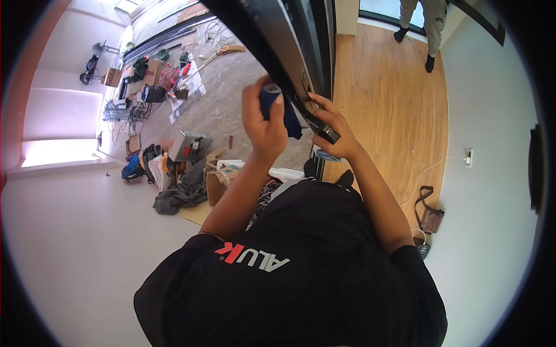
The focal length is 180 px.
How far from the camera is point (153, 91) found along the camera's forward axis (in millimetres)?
1832

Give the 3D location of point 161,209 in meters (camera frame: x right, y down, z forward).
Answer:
(-0.952, 0.340, 1.322)

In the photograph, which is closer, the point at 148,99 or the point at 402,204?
the point at 402,204

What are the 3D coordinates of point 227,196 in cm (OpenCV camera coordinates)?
(-8.6, 5.3, 34.5)

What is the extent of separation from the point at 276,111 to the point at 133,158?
2908 mm

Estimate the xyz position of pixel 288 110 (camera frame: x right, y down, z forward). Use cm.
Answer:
(2.7, -9.3, 26.6)

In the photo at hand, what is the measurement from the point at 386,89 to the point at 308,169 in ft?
3.109

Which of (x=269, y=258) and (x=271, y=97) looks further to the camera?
(x=271, y=97)

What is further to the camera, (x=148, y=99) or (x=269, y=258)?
(x=148, y=99)

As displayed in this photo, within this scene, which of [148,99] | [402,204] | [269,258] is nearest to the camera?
[269,258]

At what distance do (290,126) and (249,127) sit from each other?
68 mm

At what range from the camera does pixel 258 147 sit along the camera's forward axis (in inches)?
11.52

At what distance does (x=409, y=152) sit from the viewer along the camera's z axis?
1098 millimetres

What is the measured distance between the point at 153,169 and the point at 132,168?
2.074 feet

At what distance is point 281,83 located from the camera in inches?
9.32

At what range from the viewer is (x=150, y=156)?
73.75 inches

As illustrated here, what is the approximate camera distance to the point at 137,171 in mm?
1938

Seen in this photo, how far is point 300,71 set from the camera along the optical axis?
266 mm

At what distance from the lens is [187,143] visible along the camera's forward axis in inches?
60.41

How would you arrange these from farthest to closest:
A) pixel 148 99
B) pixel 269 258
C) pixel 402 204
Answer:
pixel 148 99
pixel 402 204
pixel 269 258

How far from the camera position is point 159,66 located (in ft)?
6.369

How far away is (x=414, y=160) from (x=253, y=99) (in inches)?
57.40

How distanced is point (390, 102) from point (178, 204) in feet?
6.783
